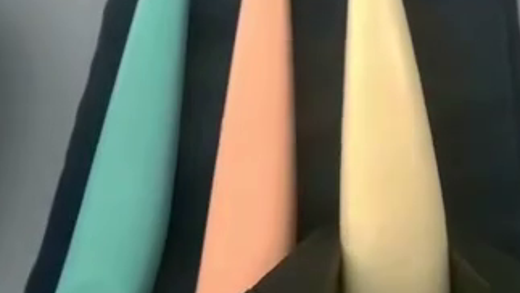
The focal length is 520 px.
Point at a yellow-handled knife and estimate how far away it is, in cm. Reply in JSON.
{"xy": [382, 136], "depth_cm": 10.0}
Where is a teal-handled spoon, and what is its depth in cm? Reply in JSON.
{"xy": [126, 166], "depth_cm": 11.5}
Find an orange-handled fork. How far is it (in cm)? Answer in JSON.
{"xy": [250, 136], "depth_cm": 11.4}
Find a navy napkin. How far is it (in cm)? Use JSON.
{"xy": [512, 52], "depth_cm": 12.4}
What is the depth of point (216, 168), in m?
0.11
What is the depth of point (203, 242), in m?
0.11
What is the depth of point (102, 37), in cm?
15.0
